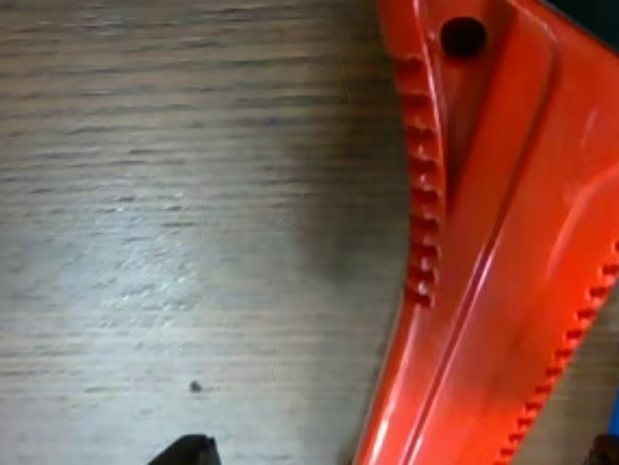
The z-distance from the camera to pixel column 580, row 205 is 7.4 centimeters.
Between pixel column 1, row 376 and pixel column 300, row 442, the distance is 5.5 centimeters.
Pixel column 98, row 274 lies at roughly 11.6 centimeters from the camera.
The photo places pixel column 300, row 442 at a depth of 13.4 centimeters.
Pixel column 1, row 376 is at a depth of 13.5 centimeters.
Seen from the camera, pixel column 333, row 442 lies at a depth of 13.3 centimeters.
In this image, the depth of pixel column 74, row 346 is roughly 12.7 centimeters.
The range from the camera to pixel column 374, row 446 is 10.6 centimeters.
